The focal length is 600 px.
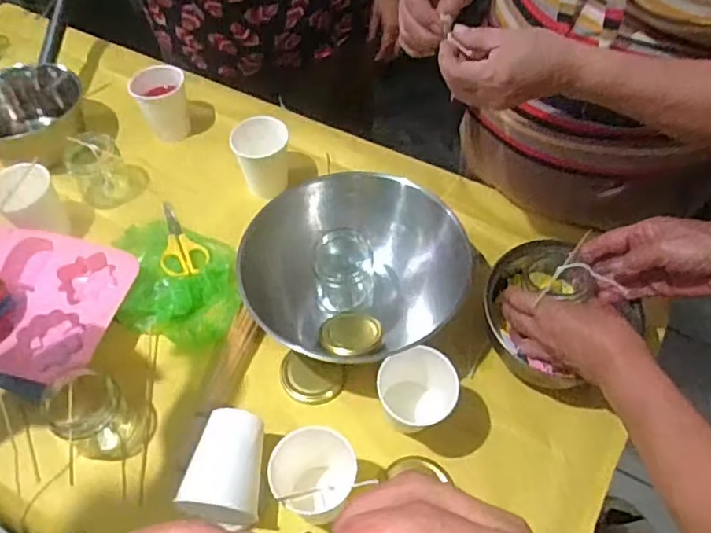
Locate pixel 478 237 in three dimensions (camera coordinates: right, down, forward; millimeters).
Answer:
(149, -36, 724)

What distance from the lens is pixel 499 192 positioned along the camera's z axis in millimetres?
750

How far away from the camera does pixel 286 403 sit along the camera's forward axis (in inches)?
24.84

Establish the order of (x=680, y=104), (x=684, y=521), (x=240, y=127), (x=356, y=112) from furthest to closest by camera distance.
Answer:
(x=356, y=112), (x=240, y=127), (x=680, y=104), (x=684, y=521)

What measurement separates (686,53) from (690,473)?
1.126 ft

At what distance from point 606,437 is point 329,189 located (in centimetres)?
36.7

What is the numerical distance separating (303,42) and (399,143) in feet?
2.732

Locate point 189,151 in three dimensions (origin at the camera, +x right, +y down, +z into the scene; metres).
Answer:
(-0.229, -0.159, 0.819)

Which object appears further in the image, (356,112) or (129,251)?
(356,112)

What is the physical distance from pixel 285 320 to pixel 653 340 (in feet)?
1.296

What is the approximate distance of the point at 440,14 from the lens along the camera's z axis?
0.536 meters

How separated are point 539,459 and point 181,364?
382 mm

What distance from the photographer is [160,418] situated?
612 mm

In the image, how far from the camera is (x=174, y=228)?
743mm

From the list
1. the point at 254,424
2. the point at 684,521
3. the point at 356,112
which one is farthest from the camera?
the point at 356,112

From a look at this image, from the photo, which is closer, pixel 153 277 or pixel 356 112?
pixel 153 277

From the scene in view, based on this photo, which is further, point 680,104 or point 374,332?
point 374,332

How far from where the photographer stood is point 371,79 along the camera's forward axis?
109.3cm

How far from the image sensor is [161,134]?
0.803 m

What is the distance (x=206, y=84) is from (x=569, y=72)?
55.2 centimetres

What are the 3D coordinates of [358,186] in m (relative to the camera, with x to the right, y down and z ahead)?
(0.003, -0.083, 0.619)

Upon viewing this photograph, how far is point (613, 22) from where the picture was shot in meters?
0.526

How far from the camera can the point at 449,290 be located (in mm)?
653
